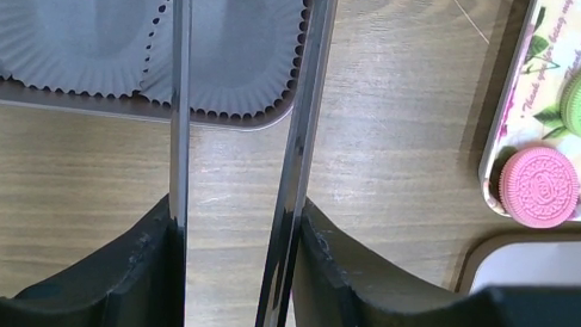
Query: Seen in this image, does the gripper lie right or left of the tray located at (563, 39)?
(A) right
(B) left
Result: (B)
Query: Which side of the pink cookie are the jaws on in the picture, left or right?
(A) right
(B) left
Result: (B)
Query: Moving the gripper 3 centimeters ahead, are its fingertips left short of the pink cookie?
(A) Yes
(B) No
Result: (A)
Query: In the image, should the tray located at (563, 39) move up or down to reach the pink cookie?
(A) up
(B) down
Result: (B)
